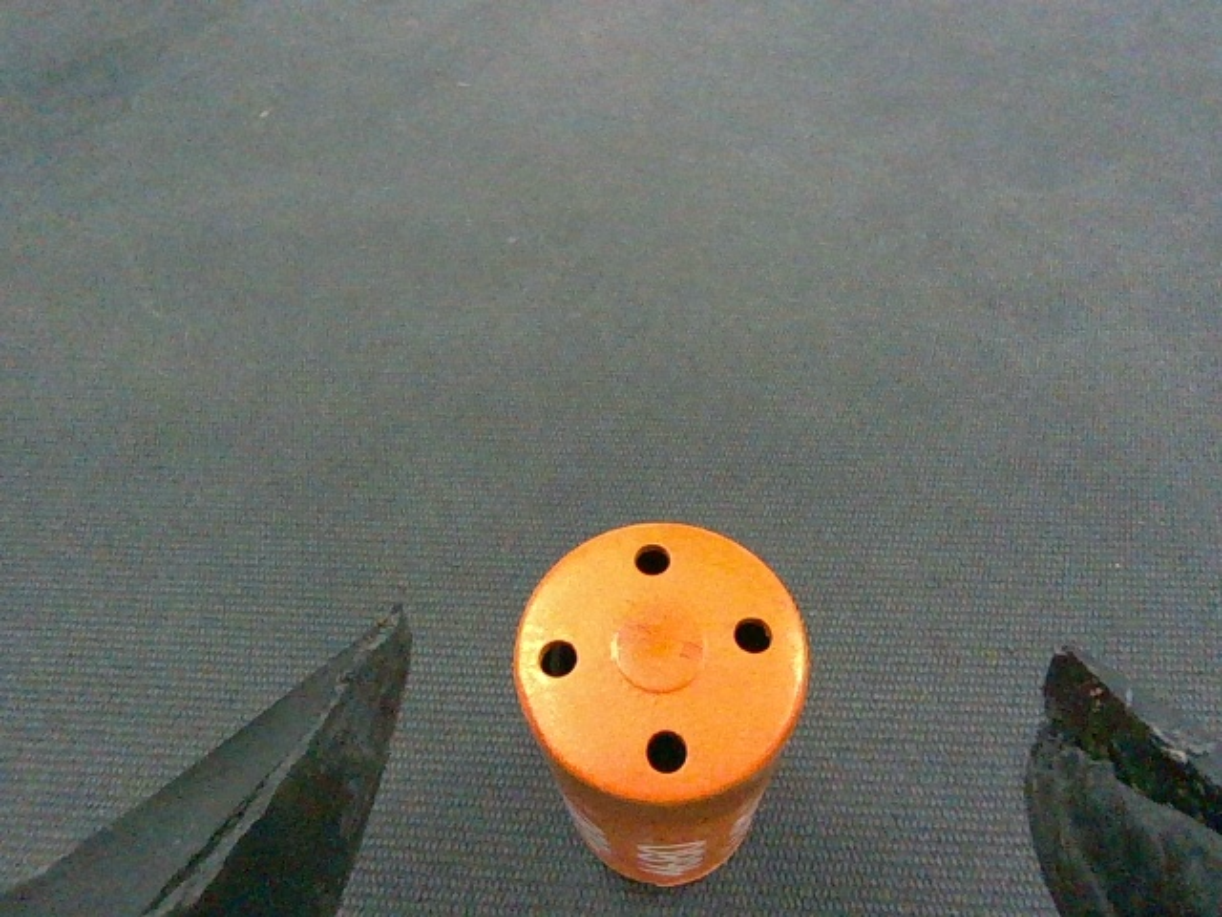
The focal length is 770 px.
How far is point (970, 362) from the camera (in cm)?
26.9
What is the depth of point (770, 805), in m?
0.177
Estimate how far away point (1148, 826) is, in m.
0.075
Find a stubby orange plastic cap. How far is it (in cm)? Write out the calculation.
Position in the image: (659, 658)
Endpoints: (519, 636), (780, 753)
Apparent size = √((780 − 519)² + (753 − 636)²) = 286 px
Real size ≈ 4.2 cm
Depth = focal length × real size ÷ apparent size = 770 × 4.2 ÷ 286 = 11.3 cm
